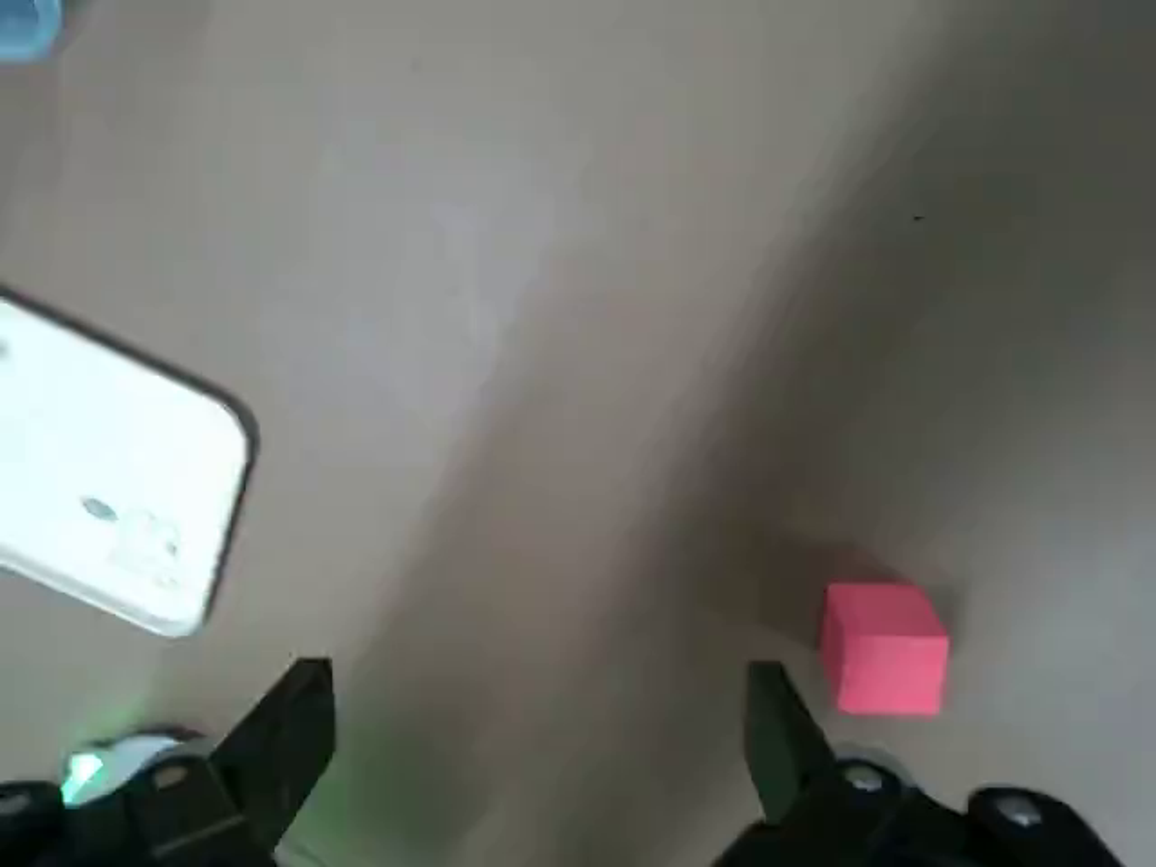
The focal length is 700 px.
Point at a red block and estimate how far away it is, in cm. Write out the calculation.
Position in the image: (885, 642)
Endpoints: (885, 584), (885, 714)
Apparent size = 714 - 584 = 130 px
Actual size ≈ 8.2 cm
Distance = focal length × actual size / apparent size = 700 × 8.2 / 130 = 44.2 cm
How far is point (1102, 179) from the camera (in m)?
0.365
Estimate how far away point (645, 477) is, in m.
0.461
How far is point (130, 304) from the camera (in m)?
0.467
